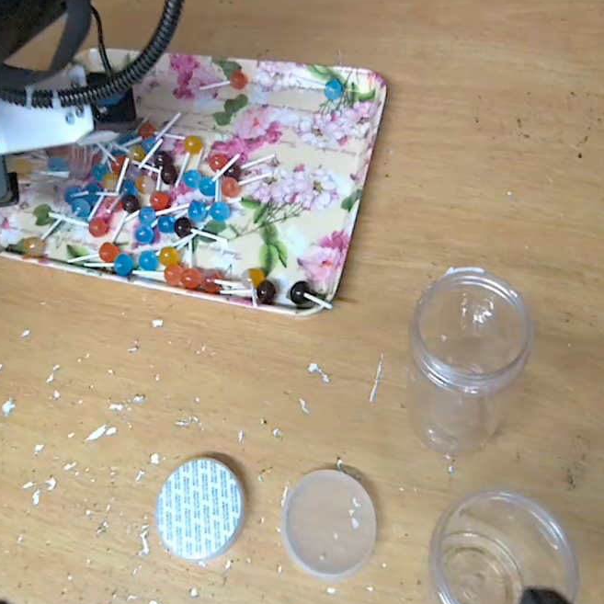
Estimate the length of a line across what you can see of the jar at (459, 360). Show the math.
Actual size ≈ 4.8 cm
Edges: (411, 340), (514, 383)
Apparent size = √((514 − 411)² + (383 − 340)²) = 112 px
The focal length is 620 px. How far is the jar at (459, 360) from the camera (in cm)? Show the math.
Depth = focal length × actual size ÷ apparent size = 620 × 4.8 ÷ 112 = 26.6 cm
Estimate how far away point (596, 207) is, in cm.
41.9
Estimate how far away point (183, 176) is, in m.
0.50
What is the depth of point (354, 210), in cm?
44.3
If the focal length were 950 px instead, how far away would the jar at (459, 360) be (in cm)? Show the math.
Depth = focal length × actual size ÷ apparent size = 950 × 4.8 ÷ 112 = 40.7 cm
